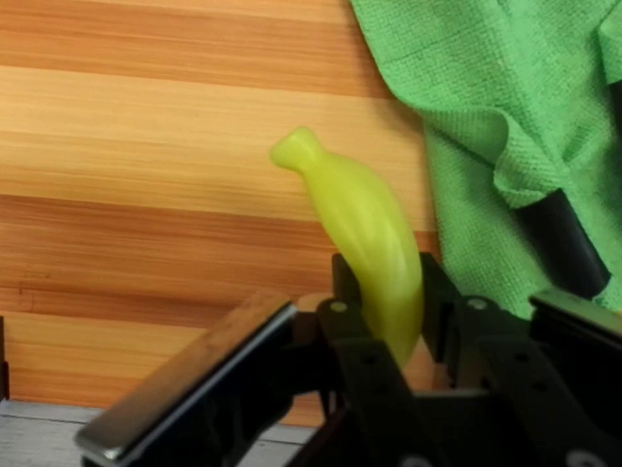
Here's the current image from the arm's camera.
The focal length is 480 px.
[request] Which object has the greater depth, the spot at pixel column 549, row 23 or the spot at pixel column 154, row 311? Format: JSON
[reply] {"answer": "spot at pixel column 154, row 311"}
[request] From where this photo was taken, how far away is the spot at pixel column 113, row 224, in millimetres? No need to be exact. Format: JSON
[reply] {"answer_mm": 238}
[request] Give the depth of the spot at pixel column 354, row 277 relative to the camera. Give it in millimetres. No need to be exact. Format: JSON
[reply] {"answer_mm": 156}
